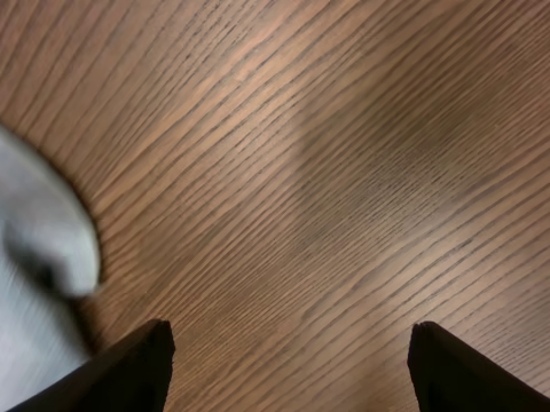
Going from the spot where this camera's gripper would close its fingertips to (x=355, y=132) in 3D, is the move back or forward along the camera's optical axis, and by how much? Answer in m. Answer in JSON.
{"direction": "forward", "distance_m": 0.133}

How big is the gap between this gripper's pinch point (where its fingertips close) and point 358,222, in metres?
0.164

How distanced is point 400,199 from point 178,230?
154mm

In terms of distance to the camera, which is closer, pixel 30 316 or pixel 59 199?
pixel 59 199

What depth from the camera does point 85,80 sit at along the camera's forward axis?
23.7 cm

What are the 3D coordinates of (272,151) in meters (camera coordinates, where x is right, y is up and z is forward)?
(-0.001, 0.035, 0.239)

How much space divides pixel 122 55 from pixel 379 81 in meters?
0.157

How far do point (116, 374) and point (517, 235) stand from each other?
0.833ft

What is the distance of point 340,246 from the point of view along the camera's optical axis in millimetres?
256

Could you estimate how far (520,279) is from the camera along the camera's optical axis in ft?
0.813

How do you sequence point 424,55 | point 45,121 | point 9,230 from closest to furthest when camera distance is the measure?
1. point 424,55
2. point 45,121
3. point 9,230

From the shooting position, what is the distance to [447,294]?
259mm

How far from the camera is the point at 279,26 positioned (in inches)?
8.37

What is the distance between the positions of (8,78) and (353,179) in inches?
9.07

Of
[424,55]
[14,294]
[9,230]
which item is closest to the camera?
[424,55]

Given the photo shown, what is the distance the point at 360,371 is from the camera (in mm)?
291

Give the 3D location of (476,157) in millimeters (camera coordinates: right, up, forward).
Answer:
(125, 30, 224)

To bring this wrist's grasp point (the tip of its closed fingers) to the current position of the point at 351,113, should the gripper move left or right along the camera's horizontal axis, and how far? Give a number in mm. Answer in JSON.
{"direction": "right", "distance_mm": 43}

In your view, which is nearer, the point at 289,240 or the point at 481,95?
the point at 481,95

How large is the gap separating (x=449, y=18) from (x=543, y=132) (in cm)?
8.9

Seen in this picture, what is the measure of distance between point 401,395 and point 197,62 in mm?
290

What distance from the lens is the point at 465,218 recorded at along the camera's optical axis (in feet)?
0.781

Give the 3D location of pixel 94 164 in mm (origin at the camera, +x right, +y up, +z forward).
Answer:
(-122, 28, 256)

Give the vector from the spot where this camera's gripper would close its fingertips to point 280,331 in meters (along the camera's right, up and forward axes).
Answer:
(0.001, -0.062, 0.192)

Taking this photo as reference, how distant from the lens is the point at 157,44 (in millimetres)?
224

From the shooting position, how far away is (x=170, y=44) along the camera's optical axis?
223 millimetres
